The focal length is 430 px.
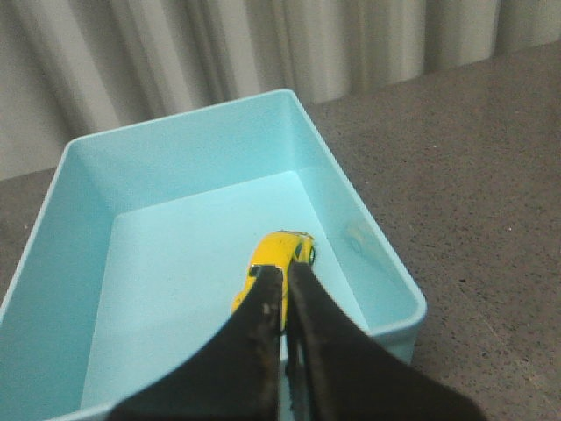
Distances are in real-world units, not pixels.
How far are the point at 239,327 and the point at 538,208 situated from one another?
1.392ft

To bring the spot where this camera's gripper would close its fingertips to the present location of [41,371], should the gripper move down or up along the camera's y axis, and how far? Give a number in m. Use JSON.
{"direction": "down", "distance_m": 0.082}

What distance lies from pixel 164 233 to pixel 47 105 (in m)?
0.28

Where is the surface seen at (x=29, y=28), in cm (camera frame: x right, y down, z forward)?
(-31.8, -20.8, 55.2)

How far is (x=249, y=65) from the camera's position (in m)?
0.62

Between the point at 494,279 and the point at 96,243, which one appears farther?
the point at 96,243

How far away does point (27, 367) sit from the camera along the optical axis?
0.882ft

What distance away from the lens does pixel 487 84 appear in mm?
642

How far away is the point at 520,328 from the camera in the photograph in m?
0.32

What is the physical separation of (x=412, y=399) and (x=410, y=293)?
18.8cm

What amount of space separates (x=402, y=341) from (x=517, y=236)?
23.0 centimetres

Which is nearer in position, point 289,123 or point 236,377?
point 236,377

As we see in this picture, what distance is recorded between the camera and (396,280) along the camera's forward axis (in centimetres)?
24.8

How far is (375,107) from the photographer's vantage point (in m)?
0.64

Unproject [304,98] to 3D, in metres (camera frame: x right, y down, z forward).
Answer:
(0.037, -0.148, 0.676)

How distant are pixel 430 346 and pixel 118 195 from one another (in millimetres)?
354

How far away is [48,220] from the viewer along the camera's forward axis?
0.35 meters

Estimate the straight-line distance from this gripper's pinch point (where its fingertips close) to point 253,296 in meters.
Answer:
0.03

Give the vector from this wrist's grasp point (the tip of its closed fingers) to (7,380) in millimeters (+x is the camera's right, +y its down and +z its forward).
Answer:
(-155, 73, 131)

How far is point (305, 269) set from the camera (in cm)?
10.6

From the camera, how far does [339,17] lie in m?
0.62

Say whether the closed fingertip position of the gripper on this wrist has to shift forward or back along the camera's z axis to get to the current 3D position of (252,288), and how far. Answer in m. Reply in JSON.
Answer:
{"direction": "back", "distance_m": 0.021}

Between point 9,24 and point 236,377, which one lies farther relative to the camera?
point 9,24

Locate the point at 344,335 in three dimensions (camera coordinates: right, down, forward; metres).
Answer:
(0.011, 0.025, 0.076)

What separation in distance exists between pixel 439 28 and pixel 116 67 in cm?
47.5

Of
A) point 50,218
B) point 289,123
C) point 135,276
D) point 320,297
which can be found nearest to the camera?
point 320,297

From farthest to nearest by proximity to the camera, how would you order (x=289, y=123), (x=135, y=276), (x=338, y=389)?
(x=289, y=123)
(x=135, y=276)
(x=338, y=389)
